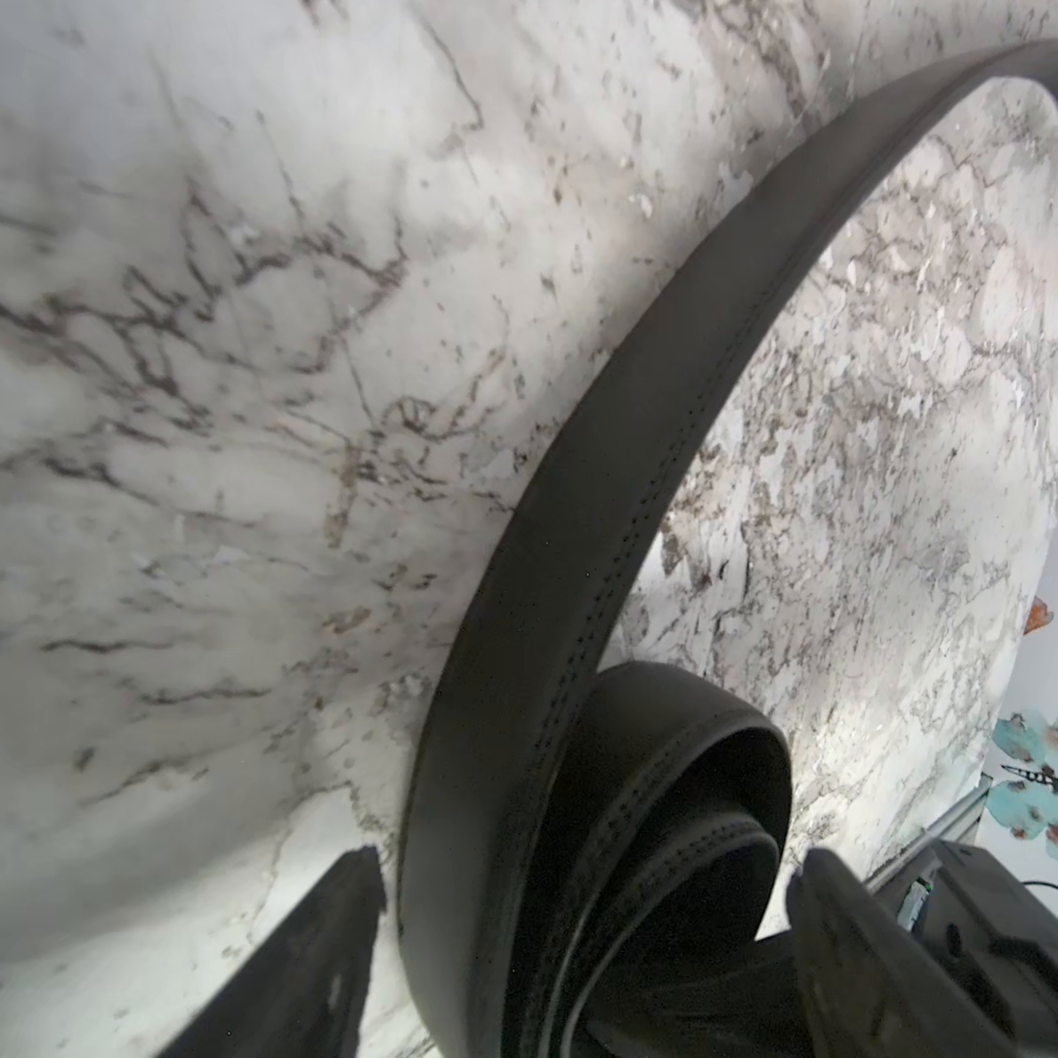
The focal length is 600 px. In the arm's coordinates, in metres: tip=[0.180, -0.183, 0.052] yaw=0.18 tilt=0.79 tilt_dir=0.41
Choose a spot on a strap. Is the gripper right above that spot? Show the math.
Strap: pixel (600, 798)
Going straight down, the gripper lands at: (512, 819)
Offset right in the image ~ 0.019 m
Offset up in the image ~ -0.006 m, ignoring height (the point only appears above the landing spot because of the viewpoint)
Image right, in the arm's axes = (cos(yaw), sin(yaw)) = (cos(0.18), sin(0.18)) = (0.984, 0.179)
Image up, in the arm's axes = (-sin(yaw), cos(yaw)) = (-0.179, 0.984)
Move = offset right * image right + offset up * image up = 0.019 * (0.984, 0.179) + (-0.006) * (-0.179, 0.984) = (0.020, -0.003) m
Goal = tip + move = (0.180, -0.183) + (0.020, -0.003) = (0.200, -0.186) m
Length of the move = sqrt(0.020**2 + (-0.003)**2) = 0.02022 m
Lined up (within 0.02 m)? 0.02022 >= 0.02, so no
